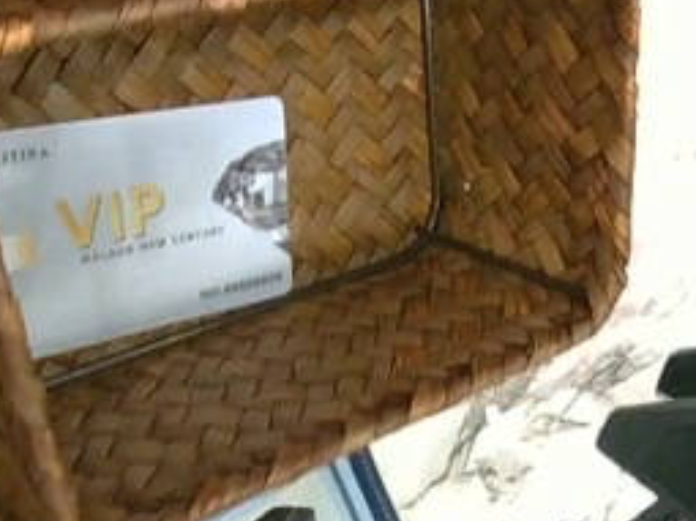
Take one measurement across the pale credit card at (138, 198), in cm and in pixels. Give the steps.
Actual size ≈ 5.2 cm
Edges: (128, 115), (155, 326)
Apparent size = √((155 - 128)² + (326 - 115)²) = 213 px
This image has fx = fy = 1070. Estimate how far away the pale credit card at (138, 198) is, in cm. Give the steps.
Depth = focal length × actual size / apparent size = 1070 × 5.2 / 213 = 26.1 cm
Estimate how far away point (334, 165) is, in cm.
29.3
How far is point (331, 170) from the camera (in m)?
0.29
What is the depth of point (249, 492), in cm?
21.7
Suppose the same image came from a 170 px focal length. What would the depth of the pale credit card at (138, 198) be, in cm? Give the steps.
Depth = focal length × actual size / apparent size = 170 × 5.2 / 213 = 4.2 cm
